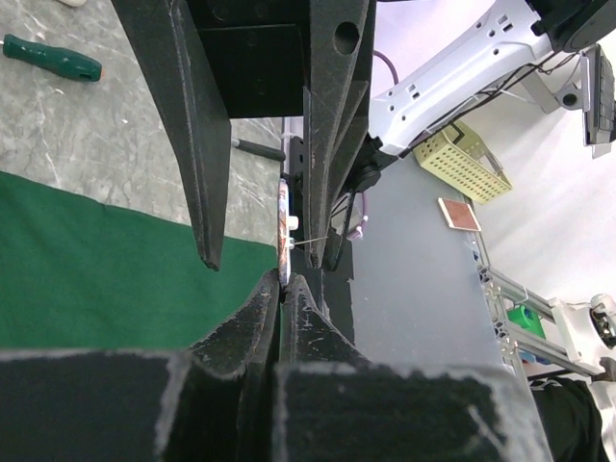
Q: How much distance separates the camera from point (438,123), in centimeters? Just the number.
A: 48.4
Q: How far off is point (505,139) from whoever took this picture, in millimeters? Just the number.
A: 1180
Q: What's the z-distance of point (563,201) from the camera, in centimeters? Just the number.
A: 139.9
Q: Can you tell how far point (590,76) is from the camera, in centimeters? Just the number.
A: 65.8
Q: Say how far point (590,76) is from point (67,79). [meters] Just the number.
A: 0.743
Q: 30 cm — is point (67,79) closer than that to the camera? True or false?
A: false
